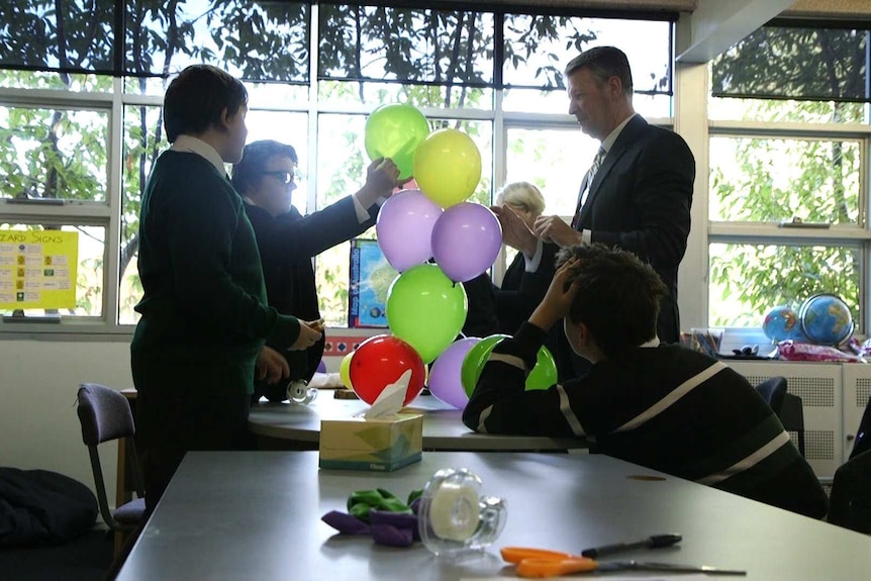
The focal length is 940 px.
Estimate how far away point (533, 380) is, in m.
2.18
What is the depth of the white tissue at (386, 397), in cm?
146.0
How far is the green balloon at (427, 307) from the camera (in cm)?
240.4
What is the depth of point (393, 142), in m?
2.65
